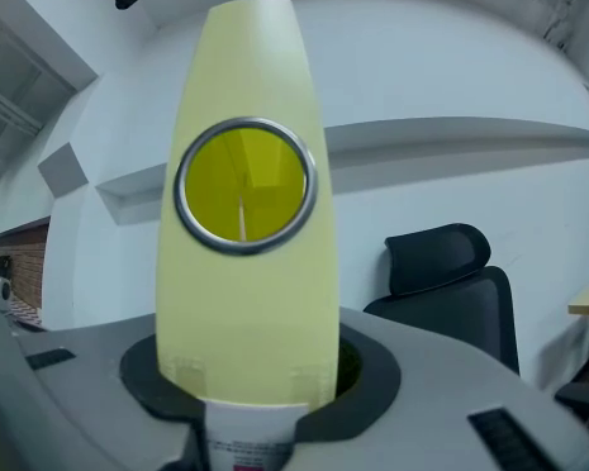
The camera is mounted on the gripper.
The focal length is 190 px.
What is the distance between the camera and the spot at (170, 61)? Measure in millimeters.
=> 647 millimeters
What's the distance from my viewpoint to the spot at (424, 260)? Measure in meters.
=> 0.495 meters
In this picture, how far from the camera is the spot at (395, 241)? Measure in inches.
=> 20.8 inches
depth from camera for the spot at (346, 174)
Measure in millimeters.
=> 667 millimeters
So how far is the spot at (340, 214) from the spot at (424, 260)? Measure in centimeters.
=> 29.0 centimeters
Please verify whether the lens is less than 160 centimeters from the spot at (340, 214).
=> yes
